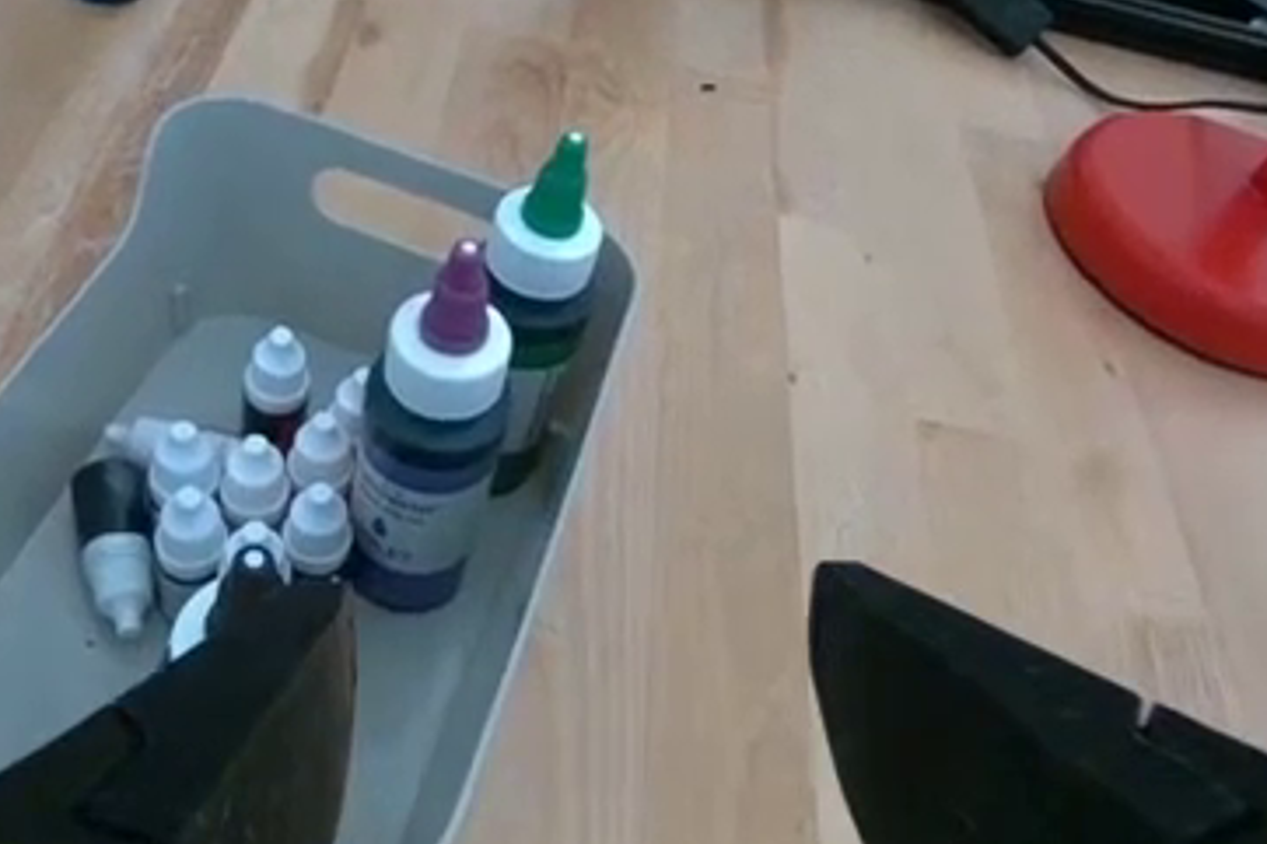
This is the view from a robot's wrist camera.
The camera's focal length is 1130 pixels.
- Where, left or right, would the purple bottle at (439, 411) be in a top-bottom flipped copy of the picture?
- Left.
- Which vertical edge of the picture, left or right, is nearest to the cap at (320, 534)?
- Left.
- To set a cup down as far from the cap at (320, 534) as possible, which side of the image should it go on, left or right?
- Right.
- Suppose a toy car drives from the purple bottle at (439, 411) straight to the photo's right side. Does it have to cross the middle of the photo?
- Yes.
